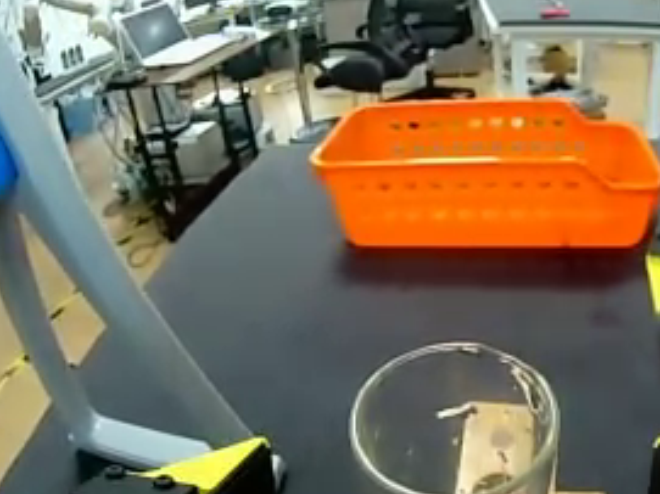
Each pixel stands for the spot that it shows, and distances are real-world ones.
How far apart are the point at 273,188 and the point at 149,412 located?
331 mm

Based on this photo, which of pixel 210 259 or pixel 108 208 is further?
pixel 108 208

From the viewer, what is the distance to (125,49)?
2442mm

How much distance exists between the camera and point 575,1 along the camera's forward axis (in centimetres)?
182.6

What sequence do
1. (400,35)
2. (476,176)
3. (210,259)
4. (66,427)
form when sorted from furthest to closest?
(400,35), (210,259), (476,176), (66,427)

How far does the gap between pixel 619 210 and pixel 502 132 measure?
167 mm

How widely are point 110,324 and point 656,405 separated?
299 millimetres

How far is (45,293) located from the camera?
2.139m

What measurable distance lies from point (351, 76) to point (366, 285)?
185.3cm

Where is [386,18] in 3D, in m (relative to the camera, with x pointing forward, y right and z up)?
(2.367, 0.230, 1.127)

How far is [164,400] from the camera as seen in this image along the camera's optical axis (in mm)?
351

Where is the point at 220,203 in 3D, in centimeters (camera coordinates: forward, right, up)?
(60.4, -13.1, 5.1)

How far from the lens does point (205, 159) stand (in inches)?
99.56

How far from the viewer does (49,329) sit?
274 millimetres

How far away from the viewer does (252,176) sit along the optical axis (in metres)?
0.654

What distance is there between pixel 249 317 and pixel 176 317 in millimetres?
71

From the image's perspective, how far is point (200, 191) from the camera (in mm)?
2434

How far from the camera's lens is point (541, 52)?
3126 millimetres

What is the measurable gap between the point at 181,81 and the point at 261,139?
1.339 meters

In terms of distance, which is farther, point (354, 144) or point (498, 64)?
point (498, 64)

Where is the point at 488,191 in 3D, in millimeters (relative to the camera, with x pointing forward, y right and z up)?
(387, 122, 44)

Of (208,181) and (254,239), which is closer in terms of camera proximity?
(254,239)

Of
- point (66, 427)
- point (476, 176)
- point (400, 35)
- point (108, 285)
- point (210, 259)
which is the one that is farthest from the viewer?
point (400, 35)
